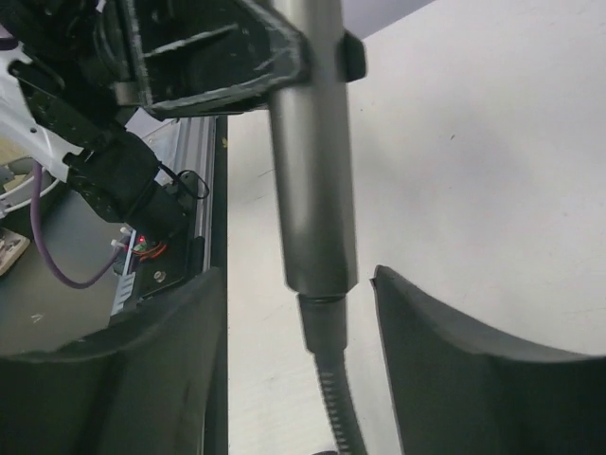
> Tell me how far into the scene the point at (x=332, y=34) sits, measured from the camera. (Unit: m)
0.12 m
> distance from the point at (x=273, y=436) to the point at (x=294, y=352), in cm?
6 cm
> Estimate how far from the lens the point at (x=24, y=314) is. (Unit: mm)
534 mm
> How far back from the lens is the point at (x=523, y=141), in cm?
33 cm
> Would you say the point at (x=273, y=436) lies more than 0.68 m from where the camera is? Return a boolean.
false
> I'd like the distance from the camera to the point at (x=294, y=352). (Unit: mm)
310 mm
